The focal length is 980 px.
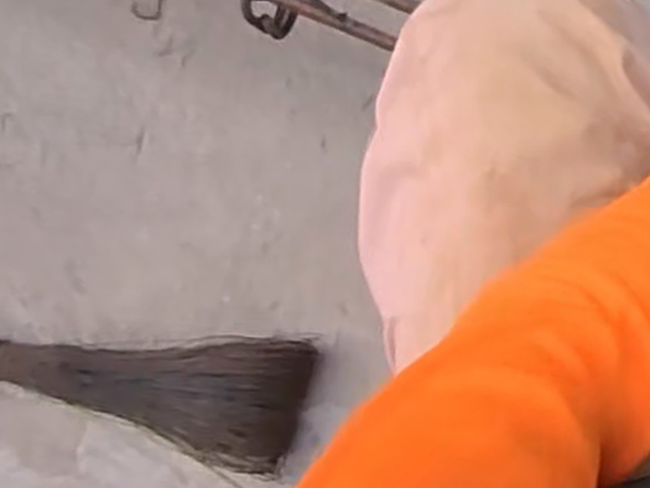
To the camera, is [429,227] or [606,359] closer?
[606,359]

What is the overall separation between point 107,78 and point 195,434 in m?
0.30

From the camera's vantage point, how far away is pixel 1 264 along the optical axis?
85.0 cm

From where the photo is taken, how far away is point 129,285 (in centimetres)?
83.4

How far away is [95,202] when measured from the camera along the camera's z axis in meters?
0.84

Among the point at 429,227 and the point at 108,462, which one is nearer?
the point at 429,227

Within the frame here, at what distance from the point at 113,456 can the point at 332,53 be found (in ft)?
1.26

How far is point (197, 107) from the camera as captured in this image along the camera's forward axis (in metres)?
0.83

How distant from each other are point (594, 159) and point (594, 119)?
1.8 centimetres

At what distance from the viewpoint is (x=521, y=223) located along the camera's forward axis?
445mm

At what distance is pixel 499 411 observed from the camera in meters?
0.33

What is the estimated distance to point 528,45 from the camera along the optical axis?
45.2 cm

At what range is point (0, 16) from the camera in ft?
2.83

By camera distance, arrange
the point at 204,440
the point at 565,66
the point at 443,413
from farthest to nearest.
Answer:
the point at 204,440 > the point at 565,66 > the point at 443,413

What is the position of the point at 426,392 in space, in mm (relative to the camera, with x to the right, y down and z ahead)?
(35, 51, 335)

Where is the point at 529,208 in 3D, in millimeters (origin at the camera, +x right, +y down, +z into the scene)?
(94, -16, 444)

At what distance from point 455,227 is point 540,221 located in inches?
1.60

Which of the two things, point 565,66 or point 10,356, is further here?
point 10,356

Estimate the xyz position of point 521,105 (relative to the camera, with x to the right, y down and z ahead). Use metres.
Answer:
(0.091, -0.064, 0.449)

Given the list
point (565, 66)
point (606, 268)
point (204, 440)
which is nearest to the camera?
point (606, 268)

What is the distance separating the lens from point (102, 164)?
0.84 meters

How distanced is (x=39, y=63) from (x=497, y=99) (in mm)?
513

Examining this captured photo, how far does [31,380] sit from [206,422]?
149mm
